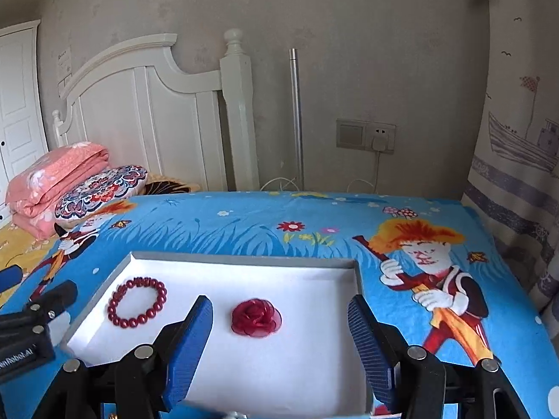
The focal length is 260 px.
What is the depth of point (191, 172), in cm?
94.5
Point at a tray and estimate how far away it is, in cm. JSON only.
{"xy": [235, 259], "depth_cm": 29.8}
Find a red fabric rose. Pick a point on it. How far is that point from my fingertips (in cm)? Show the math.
Where the fingertips would meet: at (282, 308), depth: about 12.9 cm
Red fabric rose: at (256, 317), depth: about 23.0 cm
Ahead = object depth - fingertip depth = 23.0 - 12.9 = 10.1 cm
Right of the fingertips: about -2.3 cm
Down from the fingertips: about 3.7 cm
Total distance = sqrt(ahead^2 + right^2 + down^2) = sqrt(10.1^2 + (-2.3)^2 + 3.7^2) = 11.0 cm
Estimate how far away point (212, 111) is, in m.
0.78
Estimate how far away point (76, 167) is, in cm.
90.4
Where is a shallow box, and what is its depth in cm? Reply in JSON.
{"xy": [321, 331], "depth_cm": 23.6}
